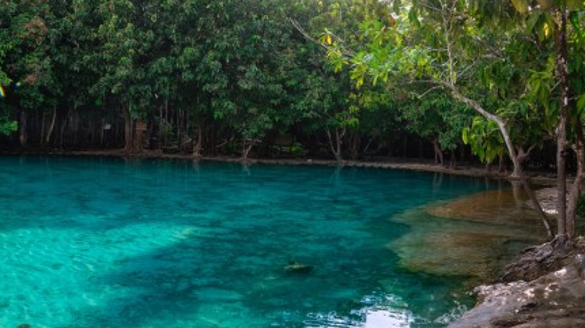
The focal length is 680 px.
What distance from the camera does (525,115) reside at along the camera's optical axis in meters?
8.88

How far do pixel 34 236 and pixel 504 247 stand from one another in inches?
325

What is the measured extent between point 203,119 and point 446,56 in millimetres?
21547

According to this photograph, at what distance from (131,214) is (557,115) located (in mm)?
9538

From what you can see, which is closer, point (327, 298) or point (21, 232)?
point (327, 298)

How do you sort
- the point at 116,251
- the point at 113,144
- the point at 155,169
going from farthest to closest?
1. the point at 113,144
2. the point at 155,169
3. the point at 116,251

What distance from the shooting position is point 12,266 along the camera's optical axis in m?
9.90

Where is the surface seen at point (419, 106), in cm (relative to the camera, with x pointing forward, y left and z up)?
(2572, -470, 211)

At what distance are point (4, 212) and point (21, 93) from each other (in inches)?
611

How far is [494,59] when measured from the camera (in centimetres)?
937

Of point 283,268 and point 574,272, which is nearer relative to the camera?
point 574,272

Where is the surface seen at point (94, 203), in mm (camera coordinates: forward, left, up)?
(16313, 4871, -967)

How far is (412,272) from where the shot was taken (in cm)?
992

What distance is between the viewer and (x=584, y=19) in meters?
7.94

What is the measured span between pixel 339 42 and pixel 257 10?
20.0 meters

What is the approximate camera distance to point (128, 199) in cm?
1718

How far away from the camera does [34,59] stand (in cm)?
2728

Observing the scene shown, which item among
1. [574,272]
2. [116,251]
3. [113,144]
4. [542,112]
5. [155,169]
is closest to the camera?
[574,272]

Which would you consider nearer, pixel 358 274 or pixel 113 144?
pixel 358 274

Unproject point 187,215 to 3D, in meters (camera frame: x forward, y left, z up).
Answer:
(15.00, 2.37, -1.16)

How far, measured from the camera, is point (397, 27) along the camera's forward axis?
8919mm

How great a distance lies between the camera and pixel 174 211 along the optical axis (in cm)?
1549

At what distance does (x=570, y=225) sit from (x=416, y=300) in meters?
2.26
